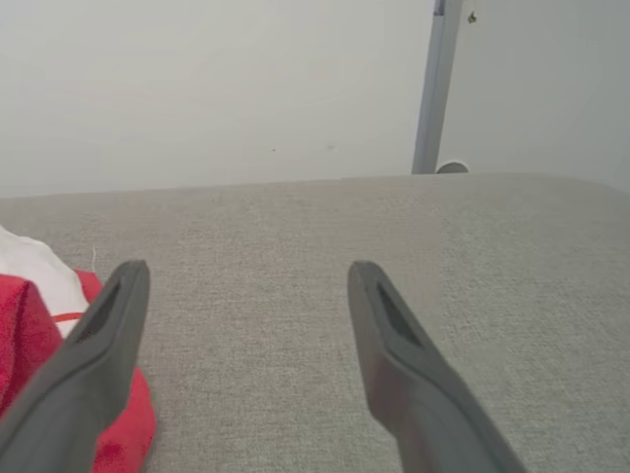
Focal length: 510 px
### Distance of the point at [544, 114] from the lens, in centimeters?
65.6 cm

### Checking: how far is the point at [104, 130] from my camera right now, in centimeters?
52.2 cm

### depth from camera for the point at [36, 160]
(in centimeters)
52.6 cm

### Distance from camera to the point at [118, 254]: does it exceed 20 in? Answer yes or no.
no

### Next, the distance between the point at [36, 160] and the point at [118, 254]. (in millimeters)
311 mm

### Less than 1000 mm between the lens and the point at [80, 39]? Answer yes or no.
yes

